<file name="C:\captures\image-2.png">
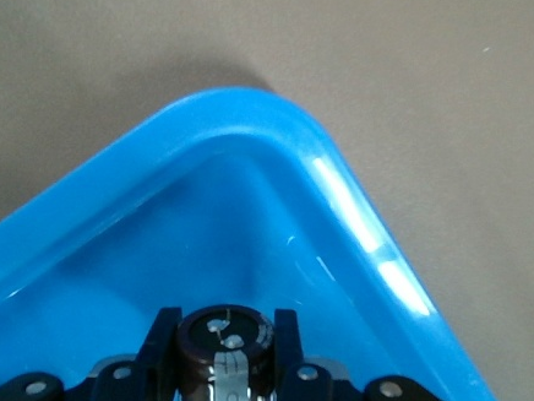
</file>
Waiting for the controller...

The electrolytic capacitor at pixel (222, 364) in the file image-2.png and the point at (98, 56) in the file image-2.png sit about eleven centimetres from each other.
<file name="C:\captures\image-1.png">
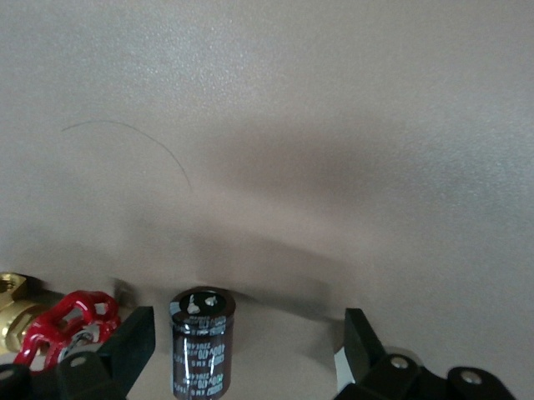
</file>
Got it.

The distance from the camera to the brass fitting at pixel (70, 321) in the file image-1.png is fourteen centimetres.
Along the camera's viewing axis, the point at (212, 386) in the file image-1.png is fifteen centimetres out.
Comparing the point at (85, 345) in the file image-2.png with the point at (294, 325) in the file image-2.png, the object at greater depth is the point at (85, 345) in the file image-2.png.
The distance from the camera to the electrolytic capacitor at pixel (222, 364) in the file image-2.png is thirteen centimetres.
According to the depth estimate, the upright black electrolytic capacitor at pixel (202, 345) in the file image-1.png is fourteen centimetres from the camera.
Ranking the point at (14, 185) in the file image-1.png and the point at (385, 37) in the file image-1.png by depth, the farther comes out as the point at (14, 185) in the file image-1.png.
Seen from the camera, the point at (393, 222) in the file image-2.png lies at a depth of nineteen centimetres.
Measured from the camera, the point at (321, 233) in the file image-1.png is fifteen centimetres away.
